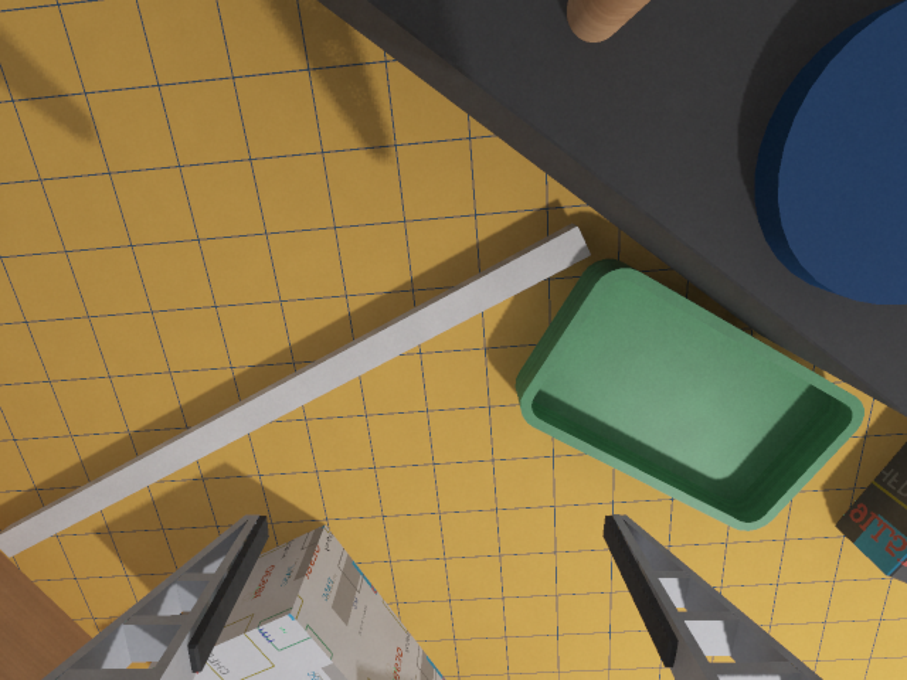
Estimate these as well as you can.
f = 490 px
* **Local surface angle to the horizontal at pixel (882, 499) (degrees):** 90
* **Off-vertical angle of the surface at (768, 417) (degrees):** 90
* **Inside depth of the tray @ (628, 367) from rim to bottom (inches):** 0.5
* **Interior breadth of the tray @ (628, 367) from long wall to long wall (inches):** 1.9
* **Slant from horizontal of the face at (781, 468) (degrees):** 90
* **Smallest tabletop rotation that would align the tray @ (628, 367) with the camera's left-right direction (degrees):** 28
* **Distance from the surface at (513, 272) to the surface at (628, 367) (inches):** 2.0
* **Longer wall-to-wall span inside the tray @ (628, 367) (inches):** 3.5
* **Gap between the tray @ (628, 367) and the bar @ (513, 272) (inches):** 0.2
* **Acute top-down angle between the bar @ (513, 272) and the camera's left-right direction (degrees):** 29
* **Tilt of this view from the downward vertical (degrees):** 19
